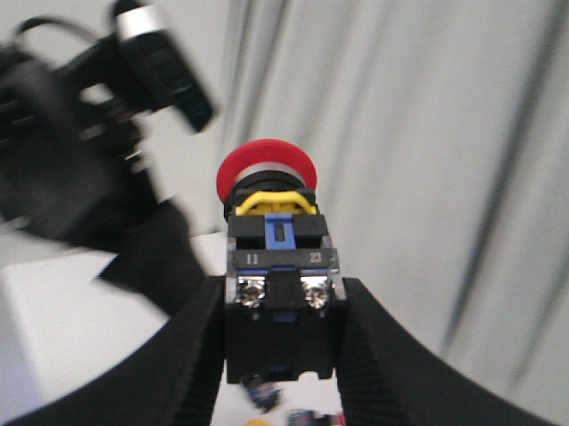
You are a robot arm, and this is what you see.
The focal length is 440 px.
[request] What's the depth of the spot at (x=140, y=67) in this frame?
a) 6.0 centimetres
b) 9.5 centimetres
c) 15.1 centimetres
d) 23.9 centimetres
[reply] d
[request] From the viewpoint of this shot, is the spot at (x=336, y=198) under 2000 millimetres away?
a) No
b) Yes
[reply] b
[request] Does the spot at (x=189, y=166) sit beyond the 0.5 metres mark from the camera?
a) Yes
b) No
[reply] a
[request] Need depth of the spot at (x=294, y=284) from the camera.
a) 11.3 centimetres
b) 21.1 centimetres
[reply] a
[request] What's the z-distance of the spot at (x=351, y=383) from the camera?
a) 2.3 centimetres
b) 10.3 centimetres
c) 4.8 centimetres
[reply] b
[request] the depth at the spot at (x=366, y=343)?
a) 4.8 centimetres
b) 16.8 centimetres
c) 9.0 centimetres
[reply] c
